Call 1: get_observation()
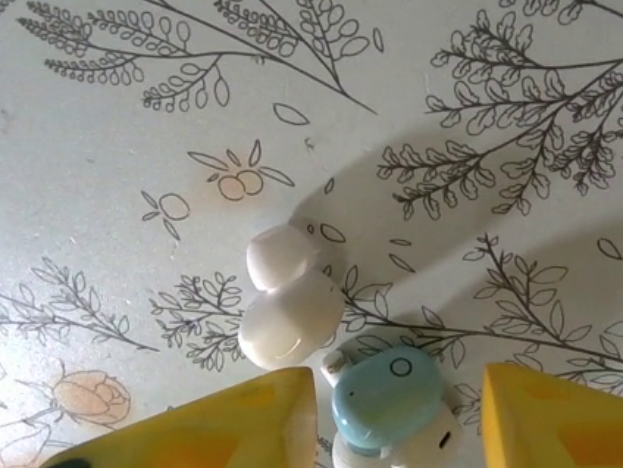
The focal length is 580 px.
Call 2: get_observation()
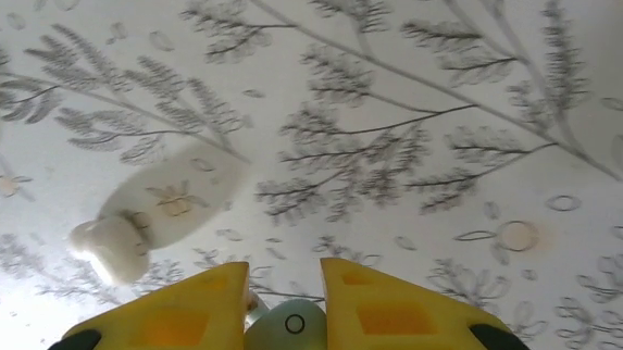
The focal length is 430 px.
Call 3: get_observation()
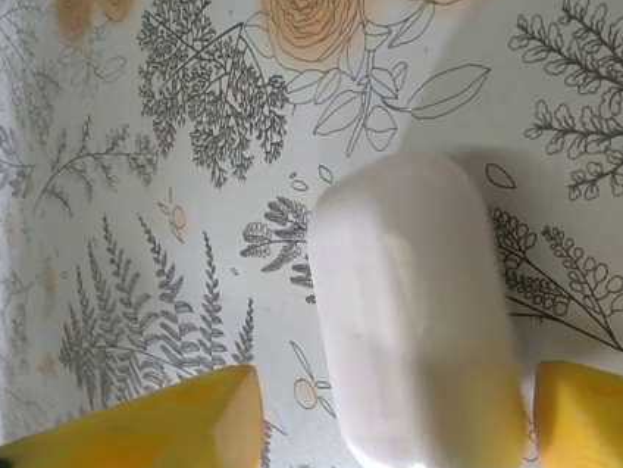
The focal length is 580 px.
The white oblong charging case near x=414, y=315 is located 0.014 m from the end effector's fingertips.
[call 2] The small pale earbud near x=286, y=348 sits 0.086 m from the camera.
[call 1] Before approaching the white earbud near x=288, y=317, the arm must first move 0.020 m left and 0.004 m up.
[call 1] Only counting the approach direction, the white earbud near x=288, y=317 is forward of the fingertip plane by 0.015 m.
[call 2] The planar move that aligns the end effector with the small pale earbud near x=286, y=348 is 0.000 m right and 0.007 m down.
